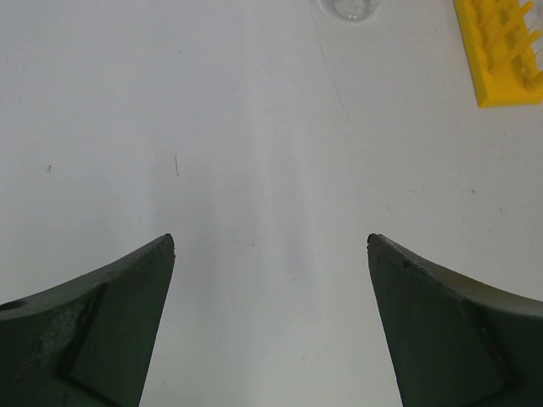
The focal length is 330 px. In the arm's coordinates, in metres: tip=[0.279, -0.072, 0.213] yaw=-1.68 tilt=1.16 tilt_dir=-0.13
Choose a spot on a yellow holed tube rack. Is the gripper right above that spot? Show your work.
Yellow holed tube rack: at (498, 37)
Going straight down, the gripper lands at: (267, 276)
Offset right in the image ~ 0.272 m
Offset up in the image ~ 0.268 m
Image right, in the arm's axes = (cos(yaw), sin(yaw)) = (cos(-1.68), sin(-1.68)) = (-0.109, -0.994)
Image up, in the arm's axes = (-sin(yaw), cos(yaw)) = (0.994, -0.109)
Move = offset right * image right + offset up * image up = 0.272 * (-0.109, -0.994) + 0.268 * (0.994, -0.109) = (0.237, -0.300) m
Goal = tip + move = (0.279, -0.072) + (0.237, -0.300) = (0.516, -0.372) m
Distance to move = sqrt(0.237**2 + (-0.300)**2) = 0.382 m
Lined up (within 0.02 m)? 0.382 >= 0.02, so no
